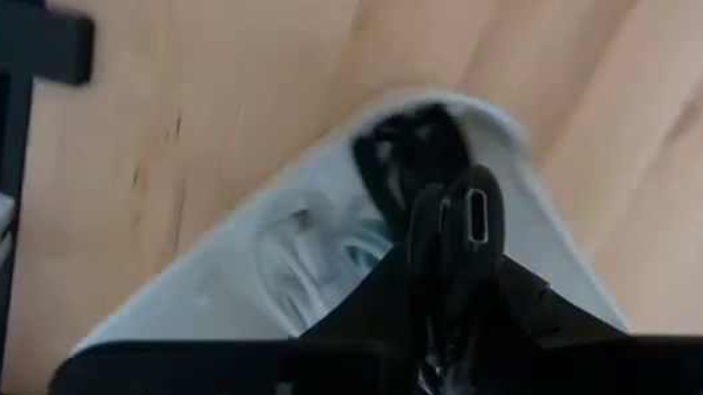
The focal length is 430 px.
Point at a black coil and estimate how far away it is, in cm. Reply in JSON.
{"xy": [405, 153], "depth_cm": 16.4}
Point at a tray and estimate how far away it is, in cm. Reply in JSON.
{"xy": [247, 267], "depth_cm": 17.5}
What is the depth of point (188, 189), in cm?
17.1
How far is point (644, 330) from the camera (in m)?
0.213
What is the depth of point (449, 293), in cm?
8.0
